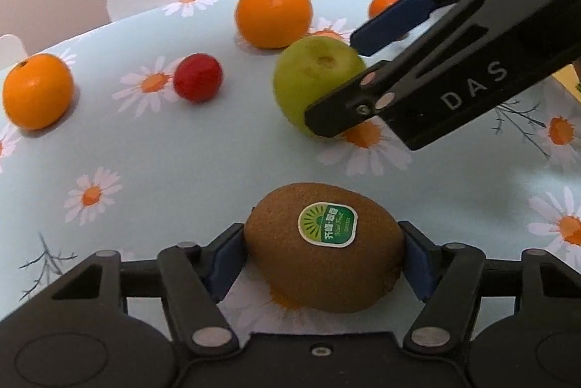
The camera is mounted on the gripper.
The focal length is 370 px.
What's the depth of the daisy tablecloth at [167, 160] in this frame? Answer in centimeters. 19.9 cm
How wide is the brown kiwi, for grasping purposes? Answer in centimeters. 5.8 cm
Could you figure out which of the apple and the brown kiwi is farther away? the apple
